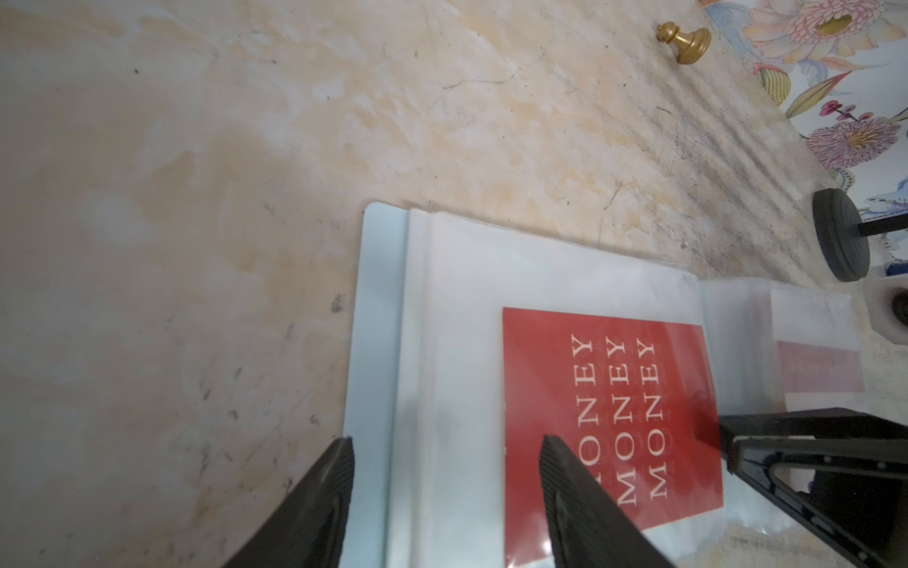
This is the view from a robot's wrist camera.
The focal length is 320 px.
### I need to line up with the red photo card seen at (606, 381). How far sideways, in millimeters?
right: 72 mm

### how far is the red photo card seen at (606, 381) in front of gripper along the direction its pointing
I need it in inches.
1.9 in

